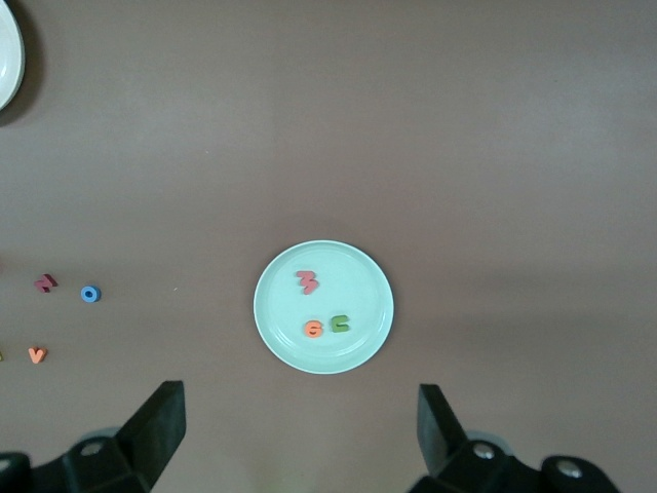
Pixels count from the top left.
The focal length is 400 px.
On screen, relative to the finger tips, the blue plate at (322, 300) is higher.
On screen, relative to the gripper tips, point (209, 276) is higher.
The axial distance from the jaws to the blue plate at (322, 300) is 41.4 centimetres.
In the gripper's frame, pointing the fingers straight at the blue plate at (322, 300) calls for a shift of 0.3 centimetres to the right and 6.5 centimetres down.
